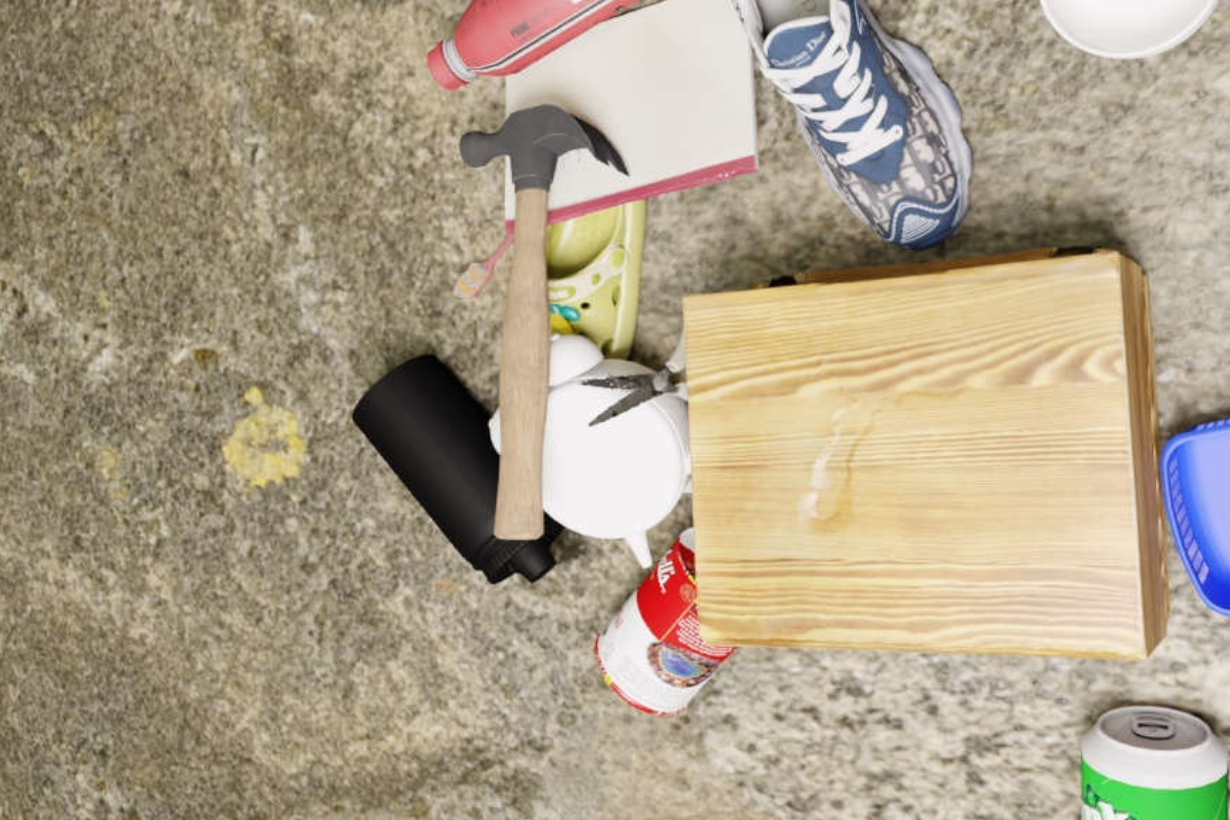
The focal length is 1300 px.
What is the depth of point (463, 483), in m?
1.01
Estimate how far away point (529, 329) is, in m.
0.90
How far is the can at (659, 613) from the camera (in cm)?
97.4
